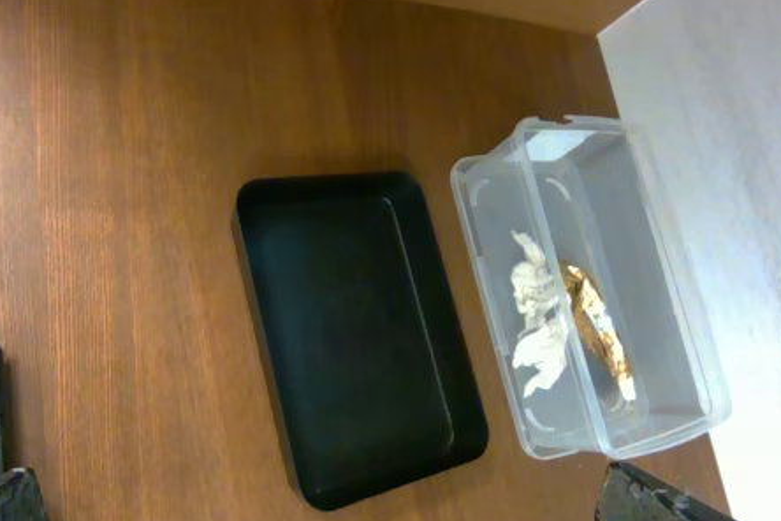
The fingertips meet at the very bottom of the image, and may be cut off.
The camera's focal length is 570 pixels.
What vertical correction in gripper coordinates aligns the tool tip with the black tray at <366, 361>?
20.7 centimeters down

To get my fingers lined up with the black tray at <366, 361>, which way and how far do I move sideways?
3.5 centimeters to the right

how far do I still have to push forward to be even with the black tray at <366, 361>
roughly 36.4 centimeters

